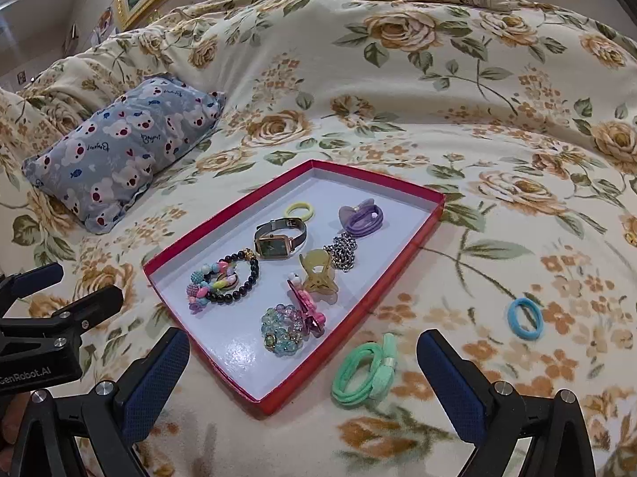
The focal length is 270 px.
Question: Determine whether the watch at <269, 245> is wider than 2cm.
a) No b) Yes
Answer: b)

Question: Say how far the watch at <269, 245> is from the tray at <225, 331>.
a) 10.1cm b) 6.5cm c) 4.2cm
Answer: a)

Question: The watch at <269, 245> or the tray at <225, 331>: which one is nearer the camera?
a) the tray b) the watch
Answer: a)

Question: Of the patterned blue pillow at <107, 162> and the pink hair clip at <314, 319>, which has the smaller depth?
a) the pink hair clip b) the patterned blue pillow
Answer: a)

